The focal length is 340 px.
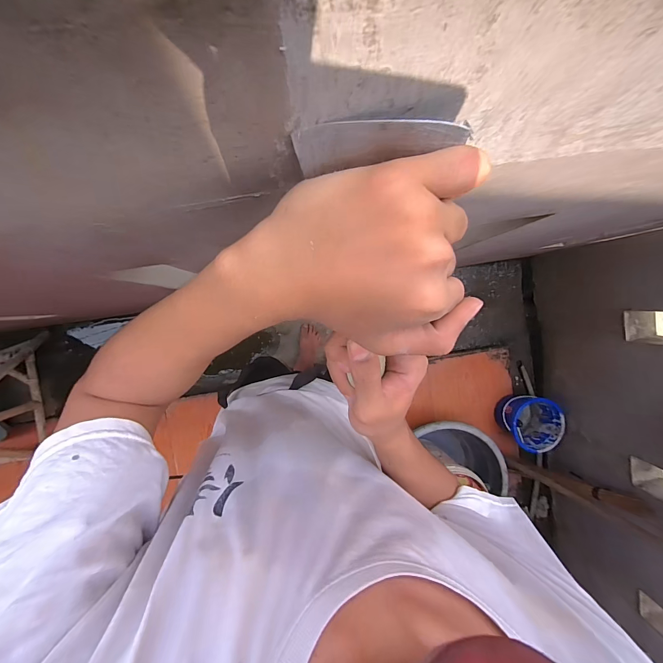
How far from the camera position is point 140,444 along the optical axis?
26.5 centimetres

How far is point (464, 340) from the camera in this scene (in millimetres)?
1683

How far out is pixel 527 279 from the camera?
5.330 ft

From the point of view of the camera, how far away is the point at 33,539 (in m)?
0.179

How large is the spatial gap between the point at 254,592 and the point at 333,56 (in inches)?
9.88

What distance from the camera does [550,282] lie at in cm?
150.1

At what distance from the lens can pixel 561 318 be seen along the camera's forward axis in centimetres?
147.1

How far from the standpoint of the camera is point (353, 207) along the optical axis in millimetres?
145

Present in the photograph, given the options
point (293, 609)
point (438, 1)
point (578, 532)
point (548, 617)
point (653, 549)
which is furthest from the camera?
point (578, 532)

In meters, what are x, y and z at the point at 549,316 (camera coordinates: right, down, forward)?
(0.983, -0.068, 1.541)

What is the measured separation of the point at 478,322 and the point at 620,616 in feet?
4.338

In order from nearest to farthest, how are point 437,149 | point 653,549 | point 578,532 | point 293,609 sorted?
point 437,149
point 293,609
point 653,549
point 578,532

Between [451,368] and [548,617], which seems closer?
[548,617]

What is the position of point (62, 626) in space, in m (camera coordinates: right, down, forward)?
(-0.123, 0.135, 0.154)

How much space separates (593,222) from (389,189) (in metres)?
1.177

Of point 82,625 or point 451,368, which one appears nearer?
point 82,625

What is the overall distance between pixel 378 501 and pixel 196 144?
11.71 inches

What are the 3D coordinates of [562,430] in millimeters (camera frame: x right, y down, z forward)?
(1007, 432, 1482)

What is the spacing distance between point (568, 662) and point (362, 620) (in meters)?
0.138

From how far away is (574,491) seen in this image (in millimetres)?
1289

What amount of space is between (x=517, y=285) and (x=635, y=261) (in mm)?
542

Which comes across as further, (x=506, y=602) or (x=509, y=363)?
(x=509, y=363)

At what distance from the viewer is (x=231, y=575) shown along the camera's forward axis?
20.0cm
